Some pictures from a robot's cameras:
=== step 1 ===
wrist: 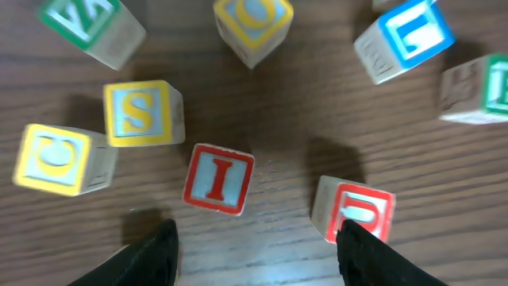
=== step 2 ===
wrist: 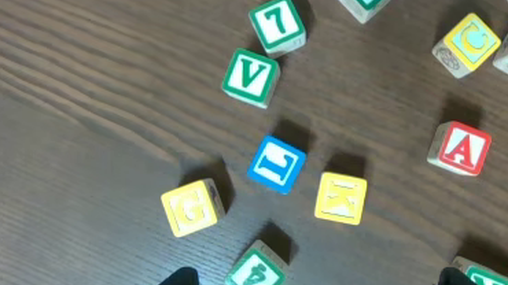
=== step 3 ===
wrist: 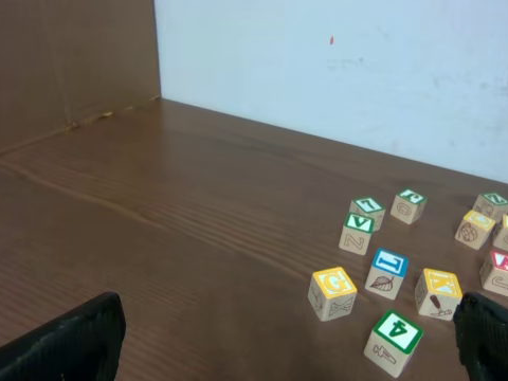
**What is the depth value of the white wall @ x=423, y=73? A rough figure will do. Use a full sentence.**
The distance between the lens and the white wall @ x=423, y=73 is 20 inches.

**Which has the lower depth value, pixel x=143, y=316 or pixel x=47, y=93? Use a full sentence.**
When pixel x=143, y=316 and pixel x=47, y=93 are compared by distance to the camera, the closer is pixel x=143, y=316.

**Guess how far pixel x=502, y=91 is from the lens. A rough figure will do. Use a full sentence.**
Relative to the camera, pixel x=502, y=91 sits at a depth of 19 inches.

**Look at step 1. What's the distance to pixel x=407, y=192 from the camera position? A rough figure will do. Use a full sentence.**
The camera is separated from pixel x=407, y=192 by 6 inches.

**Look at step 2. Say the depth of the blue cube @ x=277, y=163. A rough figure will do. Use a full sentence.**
The estimated depth of the blue cube @ x=277, y=163 from the camera is 12 inches.

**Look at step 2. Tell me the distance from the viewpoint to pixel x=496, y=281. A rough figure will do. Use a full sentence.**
Along the camera's viewing axis, pixel x=496, y=281 is 11 inches out.

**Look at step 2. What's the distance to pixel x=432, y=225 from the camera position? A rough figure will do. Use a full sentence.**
The depth of pixel x=432, y=225 is 12 inches.

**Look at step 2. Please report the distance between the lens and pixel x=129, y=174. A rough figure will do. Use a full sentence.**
The camera's distance to pixel x=129, y=174 comes out to 13 inches.

